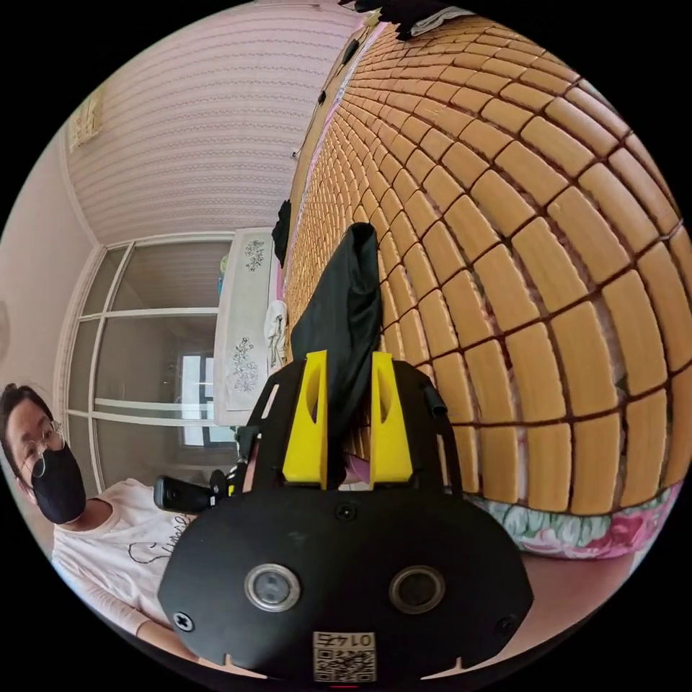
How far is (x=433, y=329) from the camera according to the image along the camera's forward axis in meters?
0.106

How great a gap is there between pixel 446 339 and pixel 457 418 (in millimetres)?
41

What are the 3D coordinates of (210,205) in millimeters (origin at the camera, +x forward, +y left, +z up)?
(1209, 1177, 1255)

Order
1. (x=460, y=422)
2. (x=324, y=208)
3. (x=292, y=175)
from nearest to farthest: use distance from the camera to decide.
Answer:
(x=460, y=422)
(x=324, y=208)
(x=292, y=175)

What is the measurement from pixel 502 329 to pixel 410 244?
0.083m

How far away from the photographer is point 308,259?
473mm

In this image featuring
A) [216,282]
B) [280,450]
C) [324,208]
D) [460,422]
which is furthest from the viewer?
[216,282]

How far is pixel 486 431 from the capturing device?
0.073 metres

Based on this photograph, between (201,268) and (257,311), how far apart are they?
3.047ft

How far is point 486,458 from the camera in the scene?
0.071m

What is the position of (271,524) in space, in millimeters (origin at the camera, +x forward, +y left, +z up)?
(39, 20, -44)

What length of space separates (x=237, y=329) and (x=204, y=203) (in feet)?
3.896

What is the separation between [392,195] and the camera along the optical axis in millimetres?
130

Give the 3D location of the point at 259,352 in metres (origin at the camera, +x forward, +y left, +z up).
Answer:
(1.282, 0.596, 0.000)

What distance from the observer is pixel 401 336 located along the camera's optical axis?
0.448 ft

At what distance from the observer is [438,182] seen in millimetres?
87

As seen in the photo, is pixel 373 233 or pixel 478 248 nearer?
pixel 478 248

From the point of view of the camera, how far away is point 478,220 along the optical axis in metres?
0.071

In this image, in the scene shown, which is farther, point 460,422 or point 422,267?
point 422,267

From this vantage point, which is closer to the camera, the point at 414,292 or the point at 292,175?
the point at 414,292

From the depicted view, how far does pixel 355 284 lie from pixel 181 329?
180.4cm

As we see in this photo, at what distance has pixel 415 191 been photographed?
0.351ft

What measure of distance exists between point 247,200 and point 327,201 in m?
1.588
